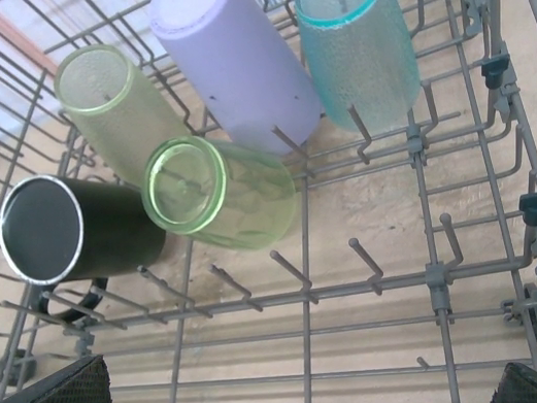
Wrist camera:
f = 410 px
<question>Which way should the rack seen at [458, 133] slide to get farther from the centre of the photo, right or left?</question>
<answer>right</answer>
<question>Moving sideways, through which edge could the rack seen at [458, 133] leave the frame after the shorter trip: left or right?</question>
<answer>right</answer>
